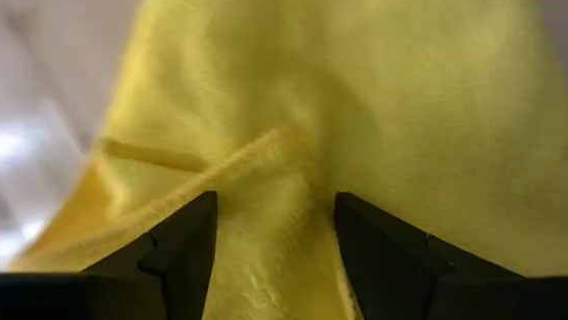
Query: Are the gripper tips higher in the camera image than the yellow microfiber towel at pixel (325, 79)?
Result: No.
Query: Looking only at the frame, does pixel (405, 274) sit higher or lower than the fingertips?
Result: Pixel (405, 274) is lower in the frame.
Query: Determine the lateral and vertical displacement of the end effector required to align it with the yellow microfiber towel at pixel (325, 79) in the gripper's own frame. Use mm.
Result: It's 17mm right and 38mm up.
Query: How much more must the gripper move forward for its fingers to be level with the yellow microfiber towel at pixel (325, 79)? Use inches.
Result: Approx. 1.2in.
